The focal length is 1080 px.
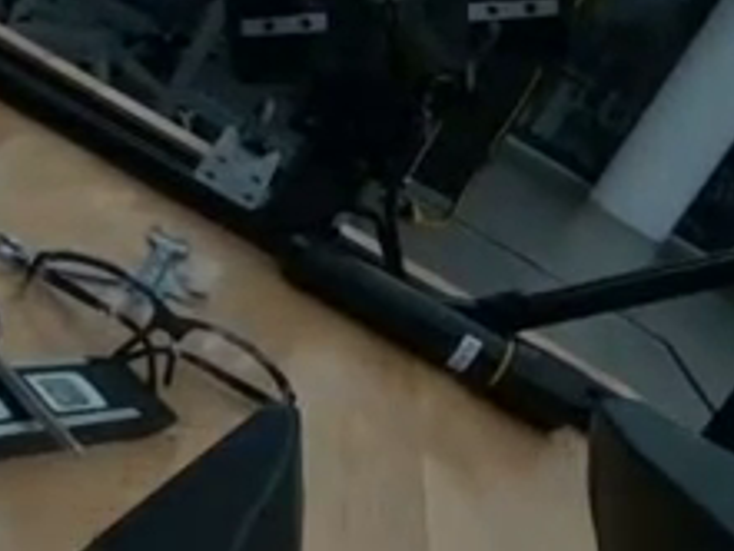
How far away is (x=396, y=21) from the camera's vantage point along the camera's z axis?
54.1 cm

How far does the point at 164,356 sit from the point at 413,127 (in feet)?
0.927

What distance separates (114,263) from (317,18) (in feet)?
0.579

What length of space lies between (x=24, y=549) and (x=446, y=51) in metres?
0.330

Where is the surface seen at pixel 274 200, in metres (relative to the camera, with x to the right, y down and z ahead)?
(-0.066, -0.053, 0.760)

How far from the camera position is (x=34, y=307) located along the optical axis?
512mm

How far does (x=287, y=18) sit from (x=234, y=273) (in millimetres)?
179

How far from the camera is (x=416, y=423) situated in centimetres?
65.2

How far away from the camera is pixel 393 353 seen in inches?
28.94

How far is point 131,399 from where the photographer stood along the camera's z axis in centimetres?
46.1

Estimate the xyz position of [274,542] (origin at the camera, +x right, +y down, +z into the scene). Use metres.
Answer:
(-0.008, 0.021, 0.086)

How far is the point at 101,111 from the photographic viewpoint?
2.566 feet

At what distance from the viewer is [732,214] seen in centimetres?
548.8

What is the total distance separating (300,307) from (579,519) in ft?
0.730

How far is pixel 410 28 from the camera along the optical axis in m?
0.547

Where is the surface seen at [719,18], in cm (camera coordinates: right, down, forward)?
(171.9, -126.1, 527.0)

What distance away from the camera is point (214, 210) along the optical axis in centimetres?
75.8

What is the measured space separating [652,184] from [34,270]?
16.976ft
